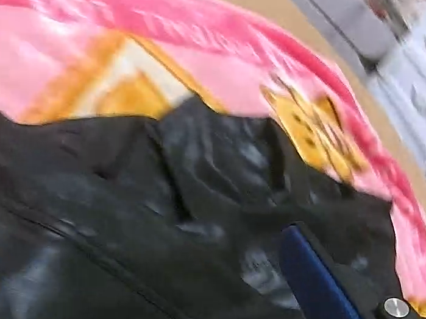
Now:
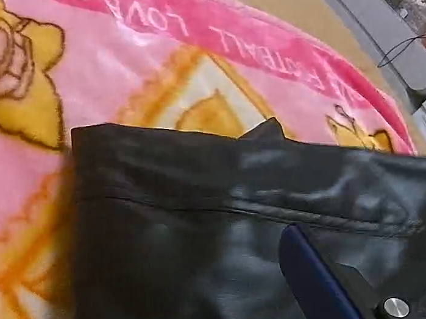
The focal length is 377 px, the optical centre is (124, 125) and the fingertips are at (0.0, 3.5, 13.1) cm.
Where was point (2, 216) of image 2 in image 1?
out of view
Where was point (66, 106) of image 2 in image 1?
out of view
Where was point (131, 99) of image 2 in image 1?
[52, 87]
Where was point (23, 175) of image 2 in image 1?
out of view
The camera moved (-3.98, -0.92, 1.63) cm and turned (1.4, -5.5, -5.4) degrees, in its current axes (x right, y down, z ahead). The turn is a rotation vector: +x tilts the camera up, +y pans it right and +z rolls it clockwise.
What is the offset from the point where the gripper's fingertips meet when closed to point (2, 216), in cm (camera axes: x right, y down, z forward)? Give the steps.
In image 1: out of view, so can't triangulate
Depth ≈ 23.0 cm
Right of the camera ≈ -7.9 cm
Down from the camera ≈ 5.9 cm
Offset = (right, down, depth) − fingertips = (-7.9, 5.9, 23.0) − (0.0, 3.5, 13.1) = (-7.9, 2.4, 9.9) cm
Between the fingers? no
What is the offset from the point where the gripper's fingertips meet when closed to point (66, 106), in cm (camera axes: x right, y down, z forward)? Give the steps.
In image 1: out of view, so can't triangulate
Depth ≈ 31.8 cm
Right of the camera = (x − centre x) × depth / focal length = (66 − 124) × 31.8 / 377 = -4.9 cm
Down from the camera = (y − centre y) × depth / focal length = (106 − 125) × 31.8 / 377 = -1.6 cm
Offset = (right, down, depth) − fingertips = (-4.9, -1.6, 31.8) − (0.0, 3.5, 13.1) = (-4.9, -5.1, 18.7) cm
Between the fingers? no
